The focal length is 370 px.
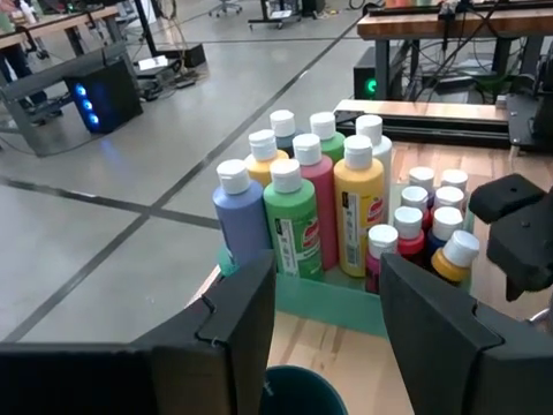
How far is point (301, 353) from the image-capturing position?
365mm

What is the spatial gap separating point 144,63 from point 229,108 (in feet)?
4.07

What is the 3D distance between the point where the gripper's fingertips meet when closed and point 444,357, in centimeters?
4.4

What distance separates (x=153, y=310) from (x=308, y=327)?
1.30 m

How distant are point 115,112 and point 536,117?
10.239ft

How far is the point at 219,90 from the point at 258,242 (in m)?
3.45

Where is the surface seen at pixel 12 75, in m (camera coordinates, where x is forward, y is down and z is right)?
(2.777, -0.949, -1.899)

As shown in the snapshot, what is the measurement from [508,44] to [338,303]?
271.0 cm

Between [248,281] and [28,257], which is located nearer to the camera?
[248,281]

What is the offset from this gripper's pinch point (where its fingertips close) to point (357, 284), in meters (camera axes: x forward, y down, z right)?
(0.310, 0.067, 0.076)

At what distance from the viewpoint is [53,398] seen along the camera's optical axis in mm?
37

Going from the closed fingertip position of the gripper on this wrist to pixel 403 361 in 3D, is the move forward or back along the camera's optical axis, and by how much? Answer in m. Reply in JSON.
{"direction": "back", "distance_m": 0.021}

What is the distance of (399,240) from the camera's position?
13.95 inches

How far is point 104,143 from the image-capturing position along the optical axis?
297.0 centimetres

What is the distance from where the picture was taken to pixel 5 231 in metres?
2.18

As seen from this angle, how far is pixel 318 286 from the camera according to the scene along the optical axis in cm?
35.2

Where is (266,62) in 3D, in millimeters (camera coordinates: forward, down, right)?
(4072, -1571, -101)

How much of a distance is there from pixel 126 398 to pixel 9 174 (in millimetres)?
3336

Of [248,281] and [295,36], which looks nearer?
[248,281]

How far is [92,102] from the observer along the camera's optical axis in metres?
2.90

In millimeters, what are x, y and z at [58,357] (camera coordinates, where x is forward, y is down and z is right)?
(37, 14, -21)

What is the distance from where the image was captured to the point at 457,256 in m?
0.32

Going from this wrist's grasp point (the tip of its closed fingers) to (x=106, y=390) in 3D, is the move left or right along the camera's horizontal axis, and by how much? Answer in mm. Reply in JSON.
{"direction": "left", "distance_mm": 33}

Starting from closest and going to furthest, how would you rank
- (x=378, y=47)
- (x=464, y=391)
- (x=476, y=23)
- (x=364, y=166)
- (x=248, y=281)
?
(x=464, y=391) < (x=248, y=281) < (x=364, y=166) < (x=476, y=23) < (x=378, y=47)

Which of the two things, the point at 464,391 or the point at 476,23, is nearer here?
the point at 464,391

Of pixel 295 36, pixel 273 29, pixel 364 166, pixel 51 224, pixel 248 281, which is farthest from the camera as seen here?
pixel 273 29

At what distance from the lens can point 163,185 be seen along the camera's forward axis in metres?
2.34
